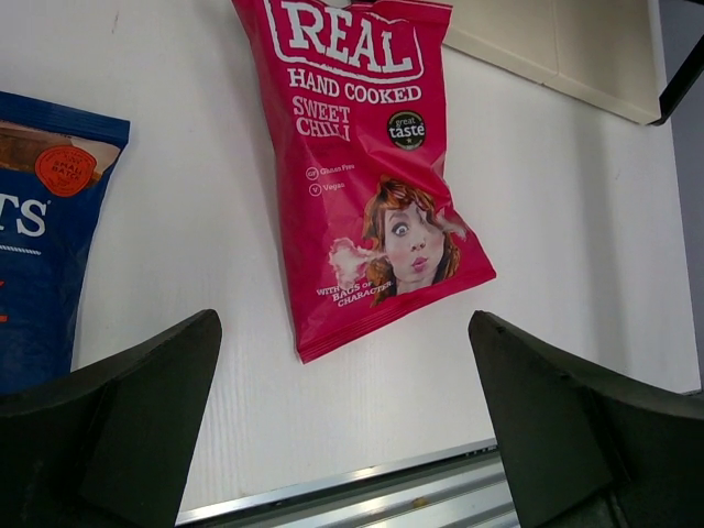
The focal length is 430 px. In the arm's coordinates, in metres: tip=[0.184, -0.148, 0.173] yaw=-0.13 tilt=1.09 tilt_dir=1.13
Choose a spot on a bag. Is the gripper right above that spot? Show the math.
Bag: at (380, 246)
Where the gripper would land: (227, 325)
Gap right in the image ~ 0.095 m
Gap up in the image ~ 0.058 m
Image right, in the arm's axes = (cos(yaw), sin(yaw)) = (cos(-0.13), sin(-0.13)) = (0.992, -0.130)
Image up, in the arm's axes = (-sin(yaw), cos(yaw)) = (0.130, 0.992)
Move = gap right * image right + gap up * image up = 0.095 * (0.992, -0.130) + 0.058 * (0.130, 0.992) = (0.102, 0.045) m
Target = tip + move = (0.184, -0.148) + (0.102, 0.045) = (0.286, -0.103) m
Distance to move = sqrt(0.102**2 + 0.045**2) = 0.111 m
Lined up (within 0.02 m)? 0.111 >= 0.02, so no
